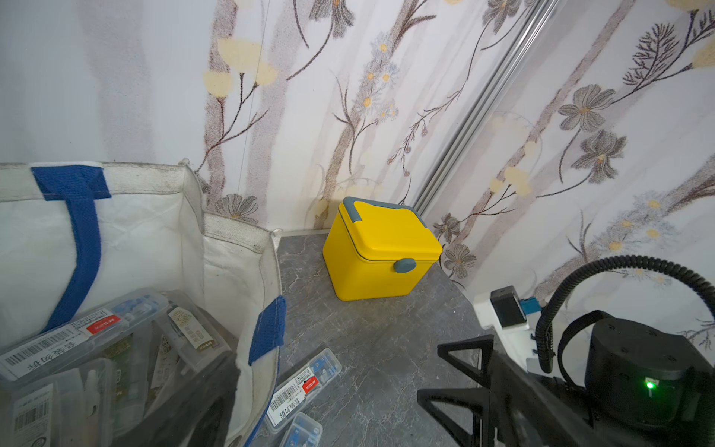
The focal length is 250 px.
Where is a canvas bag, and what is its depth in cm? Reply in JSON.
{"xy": [169, 246], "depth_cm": 29.2}
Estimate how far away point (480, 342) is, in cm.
33.1
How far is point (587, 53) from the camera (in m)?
0.564
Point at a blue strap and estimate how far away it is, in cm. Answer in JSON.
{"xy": [75, 183], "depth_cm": 20.4}
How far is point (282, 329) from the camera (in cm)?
18.3
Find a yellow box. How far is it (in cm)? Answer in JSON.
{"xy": [381, 250], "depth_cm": 44.1}
